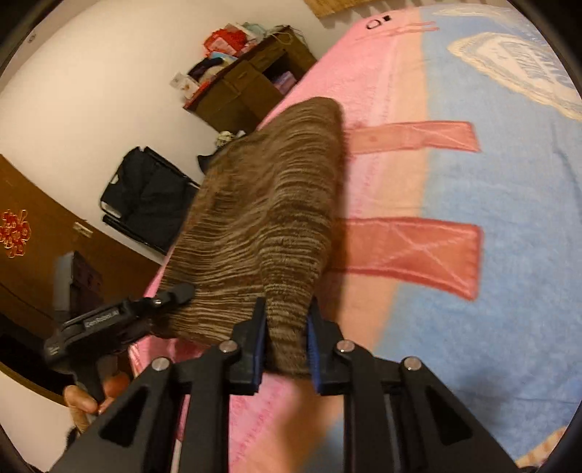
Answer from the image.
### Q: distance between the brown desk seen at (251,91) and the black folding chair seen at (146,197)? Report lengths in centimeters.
105.1 cm

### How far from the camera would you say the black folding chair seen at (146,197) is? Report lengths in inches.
52.0 in

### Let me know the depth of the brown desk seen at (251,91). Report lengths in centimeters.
128.3 cm

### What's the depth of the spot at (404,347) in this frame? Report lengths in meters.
0.100 m

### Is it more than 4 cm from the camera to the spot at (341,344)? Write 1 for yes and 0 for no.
1

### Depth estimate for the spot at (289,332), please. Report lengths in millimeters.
108 mm

